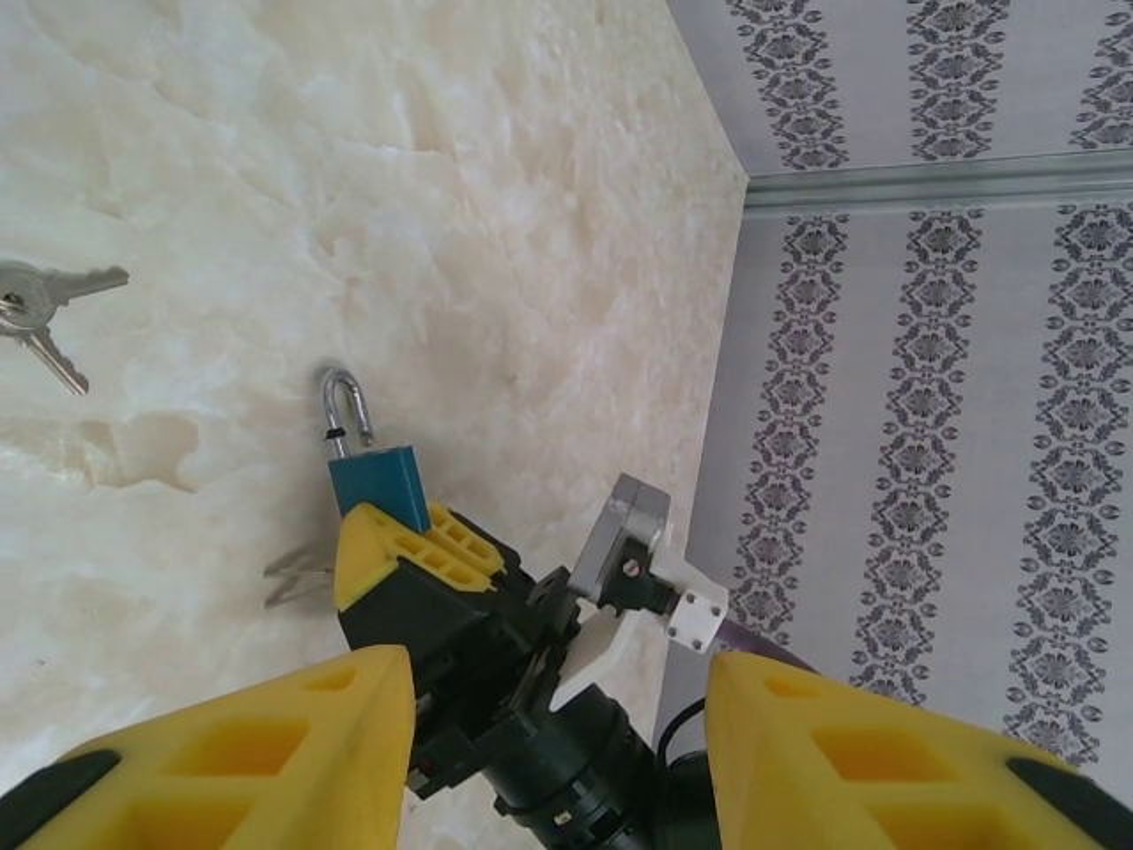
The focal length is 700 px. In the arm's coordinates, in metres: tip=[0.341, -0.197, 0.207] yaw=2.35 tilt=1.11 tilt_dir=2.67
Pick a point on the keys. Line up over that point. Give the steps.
Keys: at (43, 309)
Going straight down, the gripper lands: left of the picture
Gap right in the picture ≈ 0.032 m
Gap up in the picture ≈ 0.051 m
Picture right, in the arm's axes = (cos(yaw), sin(yaw)) = (cos(2.35), sin(2.35)) = (-0.703, 0.711)
Picture up, in the arm's axes = (-sin(yaw), cos(yaw)) = (-0.711, -0.703)
Move = gap right · picture right + gap up · picture up = 0.032 · (-0.703, 0.711) + 0.051 · (-0.711, -0.703) = (-0.059, -0.013) m
New position = tip + move = (0.341, -0.197) + (-0.059, -0.013) = (0.282, -0.210) m
Length of the move = √((-0.059)² + (-0.013)²) = 0.060 m
Already lined up (within 0.02 m)? 0.060 ≥ 0.02, so no
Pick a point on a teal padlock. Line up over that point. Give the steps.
Teal padlock: at (376, 484)
Going straight down, the gripper lands: left of the picture
Gap right in the picture ≈ 0.127 m
Gap up in the picture ≈ -0.018 m
Picture right, in the arm's axes = (cos(yaw), sin(yaw)) = (cos(2.35), sin(2.35)) = (-0.703, 0.711)
Picture up, in the arm's axes = (-sin(yaw), cos(yaw)) = (-0.711, -0.703)
Move = gap right · picture right + gap up · picture up = 0.127 · (-0.703, 0.711) + (-0.018) · (-0.711, -0.703) = (-0.076, 0.103) m
New position = tip + move = (0.341, -0.197) + (-0.076, 0.103) = (0.265, -0.094) m
Length of the move = √((-0.076)² + 0.103²) = 0.128 m
Already lined up (within 0.02 m)? 0.128 ≥ 0.02, so no
